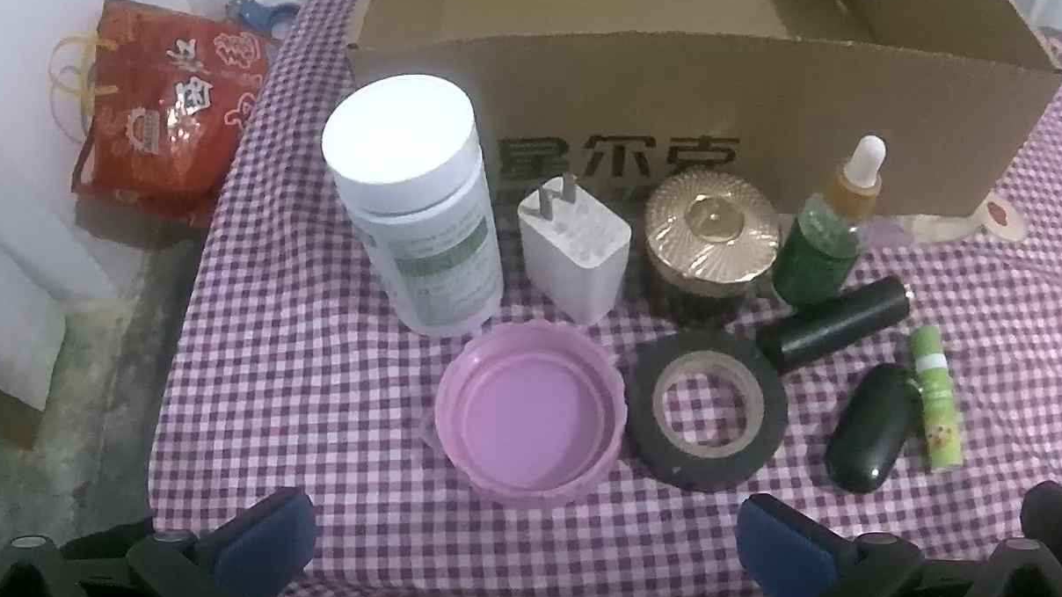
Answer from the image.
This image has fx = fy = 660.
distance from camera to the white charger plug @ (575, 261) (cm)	24.1
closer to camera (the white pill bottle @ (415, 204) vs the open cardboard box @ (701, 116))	white pill bottle
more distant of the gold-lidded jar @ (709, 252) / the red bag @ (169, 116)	red bag
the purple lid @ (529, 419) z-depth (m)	0.257
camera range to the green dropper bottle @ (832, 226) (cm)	22.7
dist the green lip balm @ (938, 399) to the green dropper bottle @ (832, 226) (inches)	3.5
